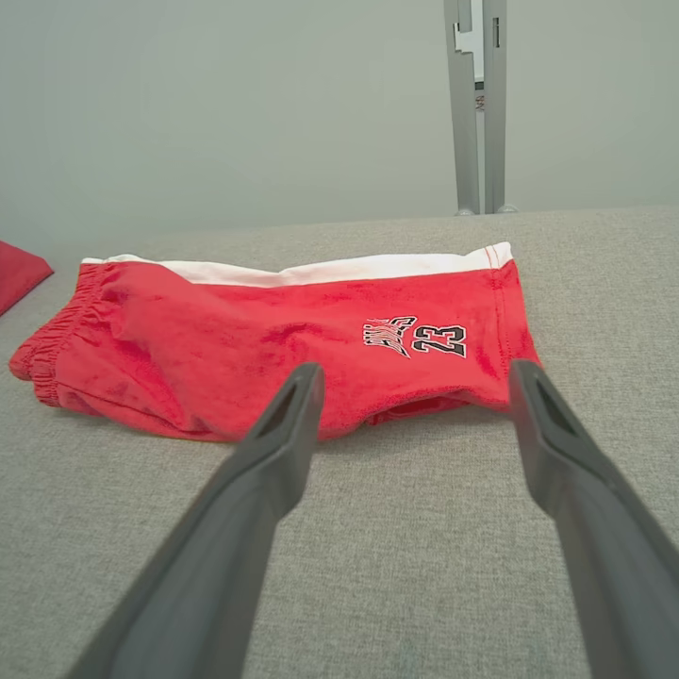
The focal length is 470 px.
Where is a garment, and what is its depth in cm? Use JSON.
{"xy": [167, 352], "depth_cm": 25.8}
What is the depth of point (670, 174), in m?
0.701
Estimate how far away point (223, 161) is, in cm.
79.0
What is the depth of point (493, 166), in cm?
74.1
